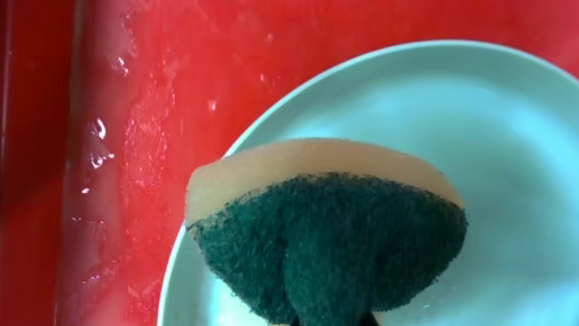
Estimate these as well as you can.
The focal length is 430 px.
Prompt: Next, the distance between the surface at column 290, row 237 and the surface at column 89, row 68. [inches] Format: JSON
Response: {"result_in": 3.7}

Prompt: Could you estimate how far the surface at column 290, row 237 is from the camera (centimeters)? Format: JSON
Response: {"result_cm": 7.8}

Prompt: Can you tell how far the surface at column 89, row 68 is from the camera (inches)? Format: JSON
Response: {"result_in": 5.4}

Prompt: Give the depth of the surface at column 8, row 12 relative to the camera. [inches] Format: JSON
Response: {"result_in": 4.7}

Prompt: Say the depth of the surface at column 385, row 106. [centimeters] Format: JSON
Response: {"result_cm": 14.6}

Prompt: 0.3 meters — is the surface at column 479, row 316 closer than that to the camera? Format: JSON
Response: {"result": true}

